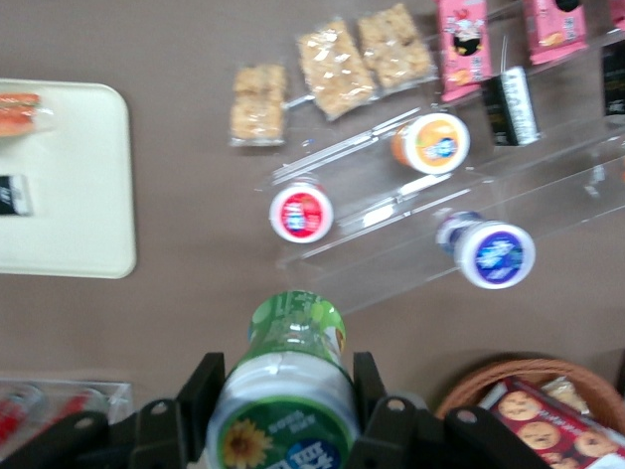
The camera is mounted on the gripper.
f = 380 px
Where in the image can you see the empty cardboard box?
empty cardboard box not visible
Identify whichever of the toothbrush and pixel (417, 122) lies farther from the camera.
not visible
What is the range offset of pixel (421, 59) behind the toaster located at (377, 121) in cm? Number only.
no toaster in this image
